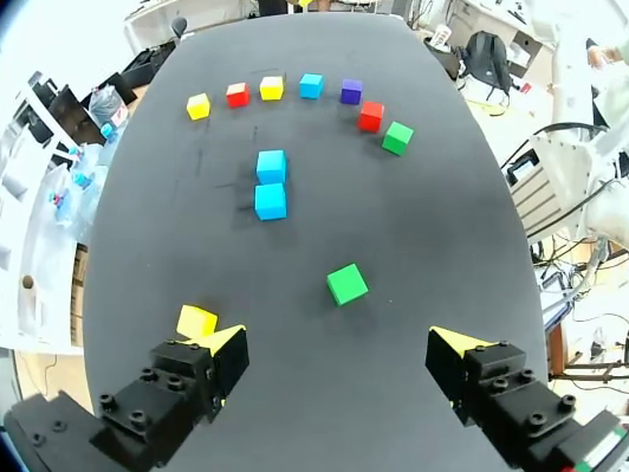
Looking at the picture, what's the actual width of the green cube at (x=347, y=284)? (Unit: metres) That'd be about 0.031 metres.
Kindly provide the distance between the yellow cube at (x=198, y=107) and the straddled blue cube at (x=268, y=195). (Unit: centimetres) About 23.1 centimetres, straight-line.
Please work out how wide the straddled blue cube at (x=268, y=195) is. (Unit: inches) 1.3 inches
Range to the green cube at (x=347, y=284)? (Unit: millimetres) It's 231 millimetres away.
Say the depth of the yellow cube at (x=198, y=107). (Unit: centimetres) It's about 31.4 centimetres away.
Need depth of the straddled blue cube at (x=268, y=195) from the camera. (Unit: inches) Around 10.2 inches.
